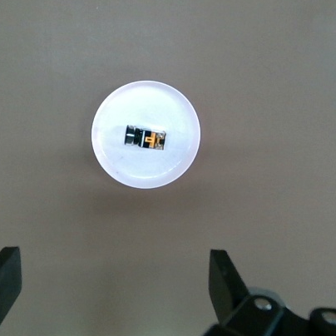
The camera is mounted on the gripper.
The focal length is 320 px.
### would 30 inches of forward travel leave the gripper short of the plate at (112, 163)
No.

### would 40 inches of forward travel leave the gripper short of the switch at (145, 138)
No.

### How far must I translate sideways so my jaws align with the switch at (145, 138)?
Right 25 millimetres.

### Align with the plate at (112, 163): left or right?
Left.

